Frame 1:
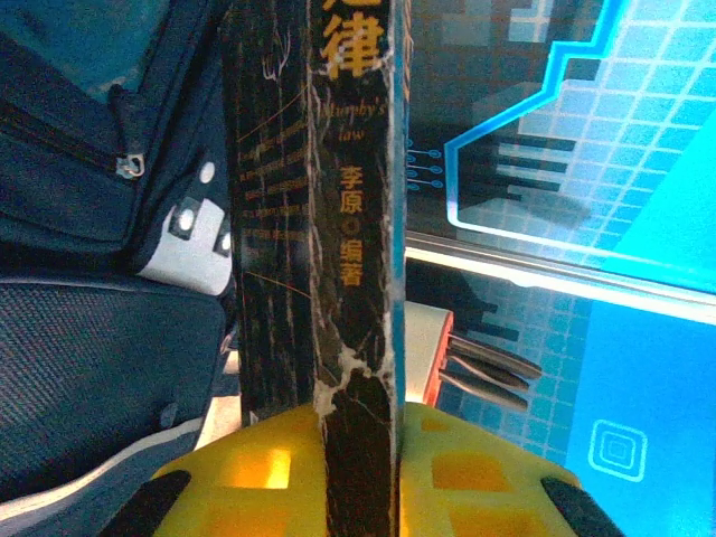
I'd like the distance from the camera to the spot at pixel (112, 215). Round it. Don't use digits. Twenty-one centimetres.
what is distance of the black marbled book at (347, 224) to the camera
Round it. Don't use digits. Six centimetres.
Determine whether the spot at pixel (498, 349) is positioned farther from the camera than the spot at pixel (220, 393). Yes.
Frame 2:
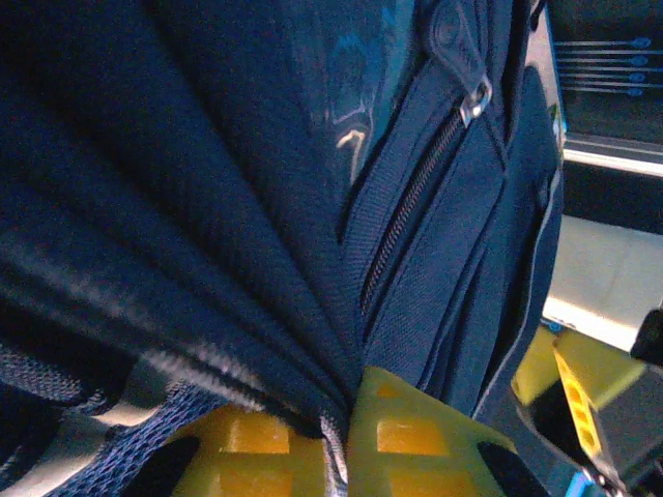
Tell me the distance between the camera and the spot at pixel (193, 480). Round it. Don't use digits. Five centimetres.
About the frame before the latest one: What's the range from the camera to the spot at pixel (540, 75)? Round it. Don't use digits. Forty-four centimetres.
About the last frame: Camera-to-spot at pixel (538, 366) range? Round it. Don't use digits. Twenty-nine centimetres.
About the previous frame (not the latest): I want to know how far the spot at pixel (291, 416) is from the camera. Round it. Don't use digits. Eight centimetres.
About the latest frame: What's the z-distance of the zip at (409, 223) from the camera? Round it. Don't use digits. Sixteen centimetres.
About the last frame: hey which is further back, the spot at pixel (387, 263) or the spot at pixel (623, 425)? The spot at pixel (623, 425).
